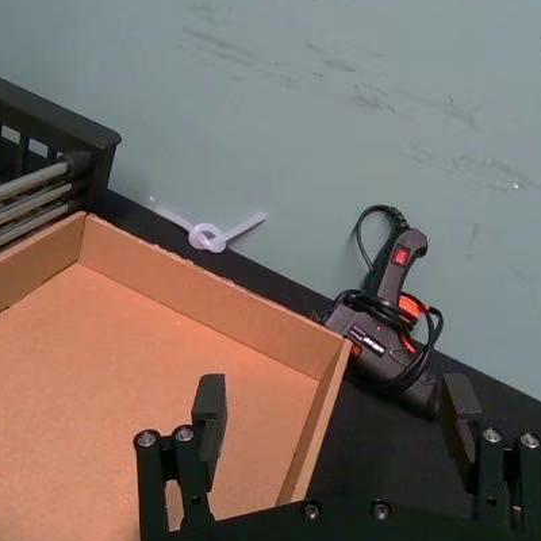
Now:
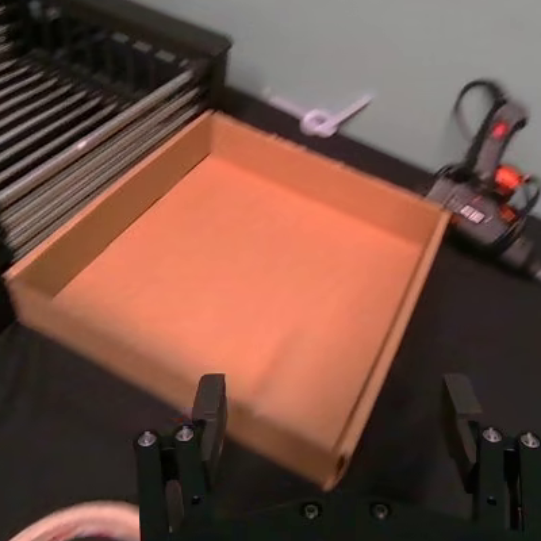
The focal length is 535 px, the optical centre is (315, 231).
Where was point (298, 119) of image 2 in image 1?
[186, 231]
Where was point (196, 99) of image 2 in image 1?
[69, 197]
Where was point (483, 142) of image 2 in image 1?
[385, 268]
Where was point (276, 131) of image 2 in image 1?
[159, 243]
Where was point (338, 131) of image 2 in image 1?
[230, 248]
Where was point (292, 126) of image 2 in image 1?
[179, 237]
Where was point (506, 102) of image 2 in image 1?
[407, 228]
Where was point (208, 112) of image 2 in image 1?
[81, 213]
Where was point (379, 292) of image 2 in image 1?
[272, 435]
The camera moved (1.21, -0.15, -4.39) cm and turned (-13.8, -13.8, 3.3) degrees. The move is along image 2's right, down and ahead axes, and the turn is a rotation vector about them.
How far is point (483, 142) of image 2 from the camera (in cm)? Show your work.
In image 1: (385, 268)
Lens distortion: small
Corrected for the turn = (385, 268) rotated by (13.8, 13.8, -3.3) degrees = (524, 127)
Parallax in x = 524 - 483 = 41 px
Pixels from centre = 524 - 315 = 209 px
Depth = (focal length · move right - pixels from centre · move ahead) / parallax = (535 · 1.21 - 209 · (-4.39)) / 41 = (647.35 - (-917.51)) / 41 = 1564.86 / 41 = 38.2 cm
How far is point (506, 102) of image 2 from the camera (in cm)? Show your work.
In image 1: (407, 228)
Lens distortion: small
Corrected for the turn = (407, 228) rotated by (13.8, 13.8, -3.3) degrees = (550, 80)
Parallax in x = 550 - 506 = 44 px
Pixels from centre = 550 - 315 = 235 px
Depth = (focal length · move right - pixels from centre · move ahead) / parallax = (535 · 1.21 - 235 · (-4.39)) / 44 = (647.35 - (-1031.65)) / 44 = 1679 / 44 = 38.2 cm
